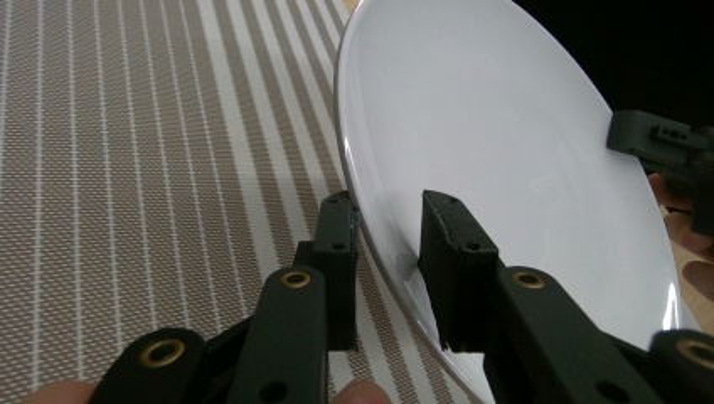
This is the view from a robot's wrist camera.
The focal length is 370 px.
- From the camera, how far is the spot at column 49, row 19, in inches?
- 7.9 inches.
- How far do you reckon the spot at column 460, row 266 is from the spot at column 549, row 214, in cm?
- 12.6 centimeters.
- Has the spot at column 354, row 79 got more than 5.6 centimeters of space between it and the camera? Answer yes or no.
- Yes.
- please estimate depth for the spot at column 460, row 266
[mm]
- 73 millimeters.
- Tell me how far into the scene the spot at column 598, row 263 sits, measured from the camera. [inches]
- 7.0 inches.
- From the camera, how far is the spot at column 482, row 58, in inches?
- 7.3 inches.
